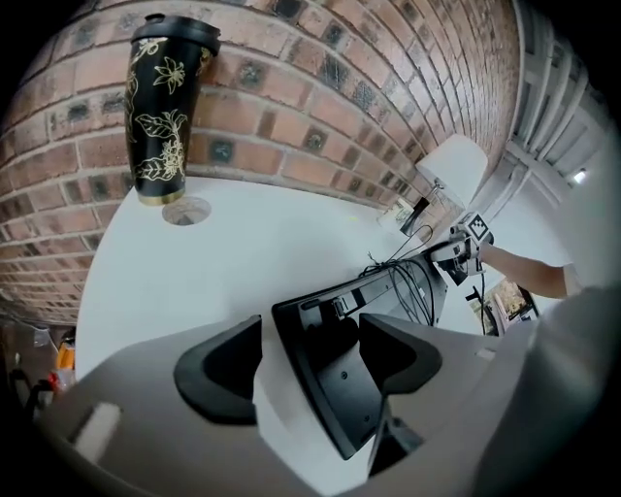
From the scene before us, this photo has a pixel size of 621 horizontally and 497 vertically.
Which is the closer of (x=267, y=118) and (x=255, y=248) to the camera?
(x=255, y=248)

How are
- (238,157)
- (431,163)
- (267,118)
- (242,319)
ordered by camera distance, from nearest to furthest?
(242,319)
(267,118)
(238,157)
(431,163)

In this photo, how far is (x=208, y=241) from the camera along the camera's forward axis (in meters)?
0.133

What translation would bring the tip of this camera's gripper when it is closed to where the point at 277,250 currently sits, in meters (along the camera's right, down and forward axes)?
(-0.045, -0.048, 0.057)

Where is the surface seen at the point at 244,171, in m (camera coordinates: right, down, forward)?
(-0.114, -0.131, 0.228)

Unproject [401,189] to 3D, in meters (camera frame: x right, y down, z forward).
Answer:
(0.350, -0.216, 0.486)

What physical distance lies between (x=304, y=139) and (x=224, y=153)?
13.8 cm

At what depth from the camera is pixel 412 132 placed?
293mm

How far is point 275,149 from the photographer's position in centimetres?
22.3

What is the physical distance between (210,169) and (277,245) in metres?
0.177

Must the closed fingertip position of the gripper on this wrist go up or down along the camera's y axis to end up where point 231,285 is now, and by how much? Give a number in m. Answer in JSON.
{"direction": "up", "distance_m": 0.019}

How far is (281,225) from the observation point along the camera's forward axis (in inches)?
7.90

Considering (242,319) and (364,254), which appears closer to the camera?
(242,319)

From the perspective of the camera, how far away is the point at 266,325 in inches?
4.23

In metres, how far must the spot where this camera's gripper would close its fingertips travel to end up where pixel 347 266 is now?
0.107

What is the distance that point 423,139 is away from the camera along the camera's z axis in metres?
0.324

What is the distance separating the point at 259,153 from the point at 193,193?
124mm

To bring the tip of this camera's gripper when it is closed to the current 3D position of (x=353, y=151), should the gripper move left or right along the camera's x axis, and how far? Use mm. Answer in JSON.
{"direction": "right", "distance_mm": 91}

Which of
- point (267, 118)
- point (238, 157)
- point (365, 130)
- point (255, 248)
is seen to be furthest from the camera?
point (365, 130)

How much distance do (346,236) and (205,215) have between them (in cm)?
22.2

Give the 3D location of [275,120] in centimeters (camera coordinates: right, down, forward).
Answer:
(-5.3, -19.7, 18.5)

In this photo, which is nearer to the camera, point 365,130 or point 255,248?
point 255,248

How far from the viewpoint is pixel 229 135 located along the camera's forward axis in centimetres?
17.3

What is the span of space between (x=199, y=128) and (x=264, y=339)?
0.271 metres

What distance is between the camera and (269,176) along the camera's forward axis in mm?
257

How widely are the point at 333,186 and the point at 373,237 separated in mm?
156

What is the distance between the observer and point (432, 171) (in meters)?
0.309
